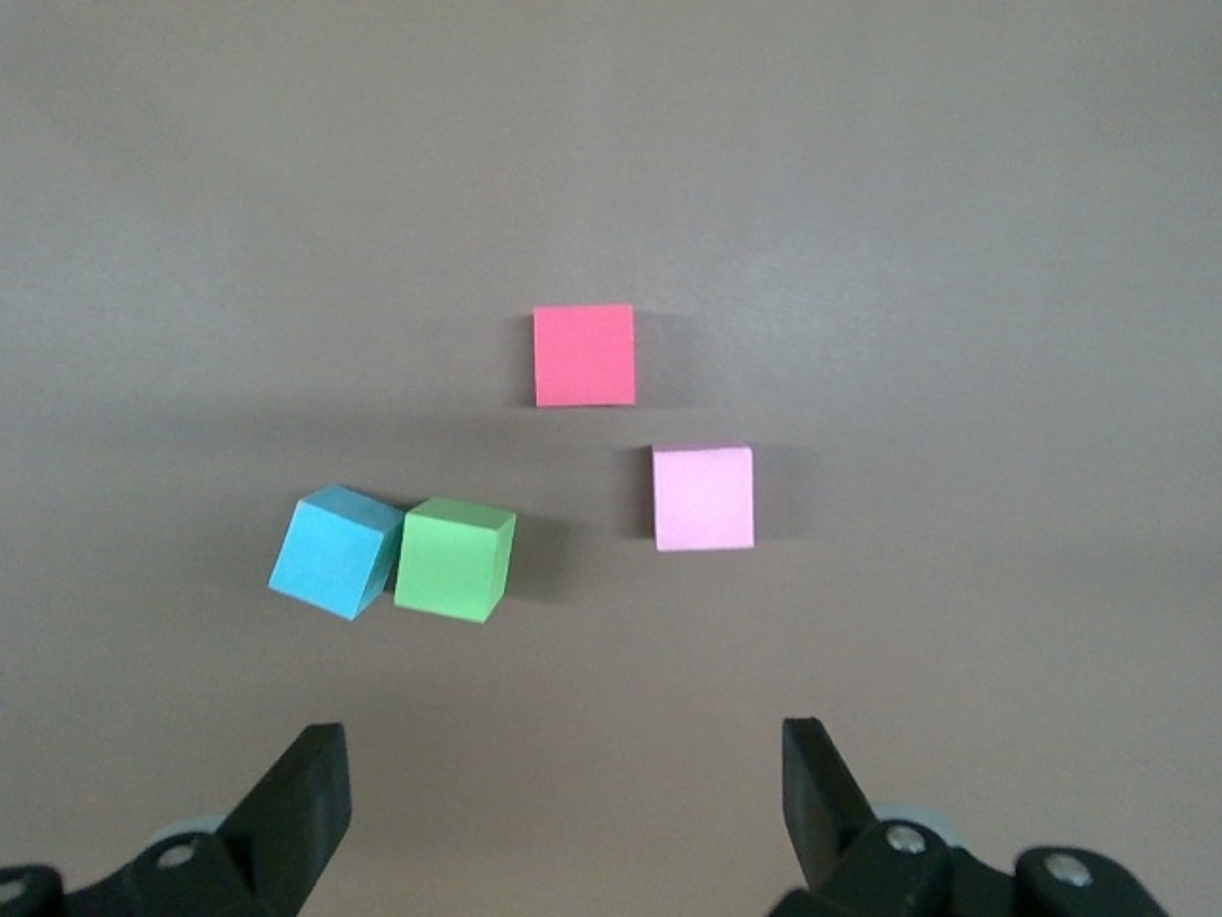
<question>Which horizontal direction in the camera image points from the pink block @ <583, 342> toward the blue block @ <340, 539>: right or left?</question>
<answer>Left.</answer>
<question>Suppose a robot drags the blue block @ <340, 539> a little to the right. Relative to the image, is that away from the centre or toward the centre?</question>
<answer>Toward the centre.</answer>
